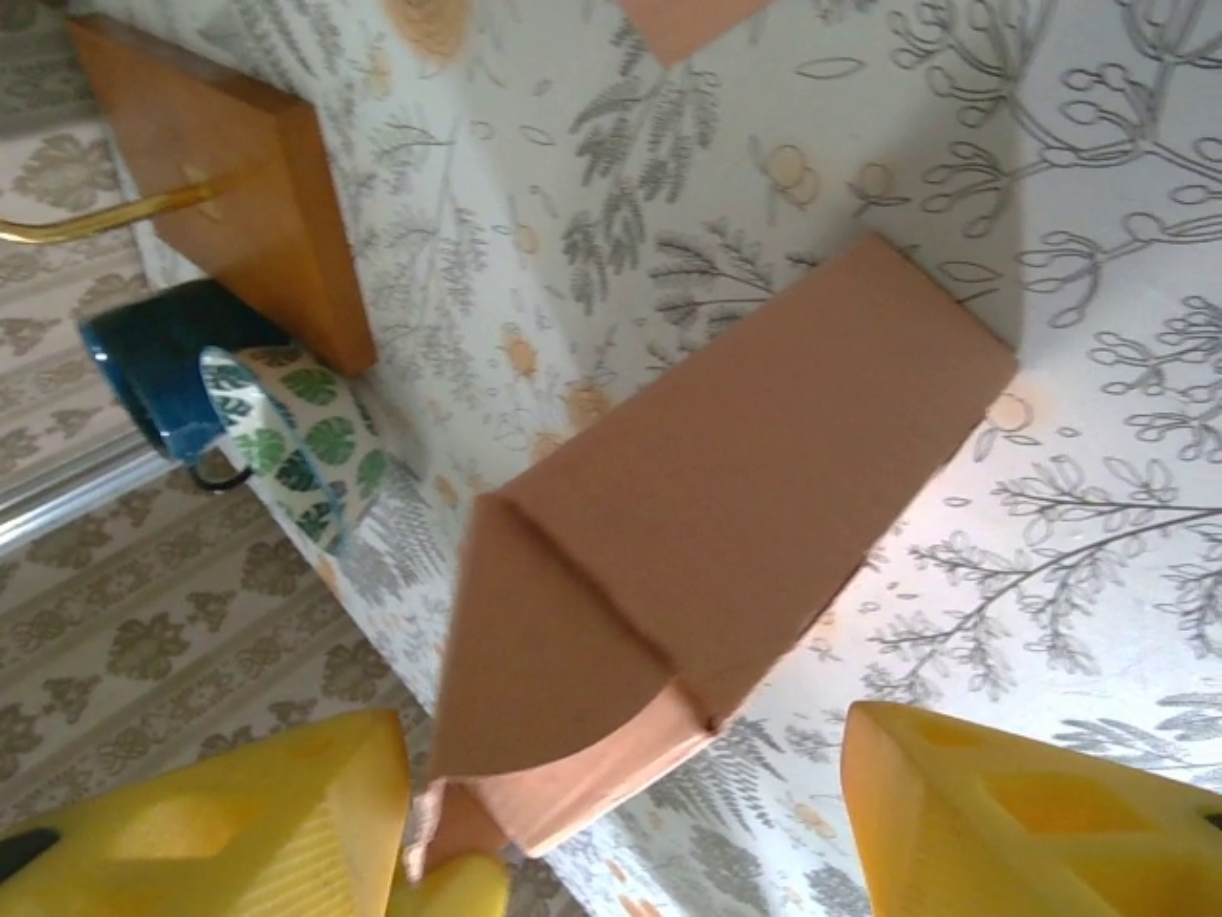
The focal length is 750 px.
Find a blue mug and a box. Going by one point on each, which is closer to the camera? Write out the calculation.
Blue mug: pixel (163, 365), depth: about 38.4 cm
Box: pixel (745, 518), depth: about 10.6 cm
Depths: 10.6 < 38.4
Closer: box
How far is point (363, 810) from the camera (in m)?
0.080
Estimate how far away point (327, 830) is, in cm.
7.0
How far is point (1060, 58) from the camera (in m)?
0.117
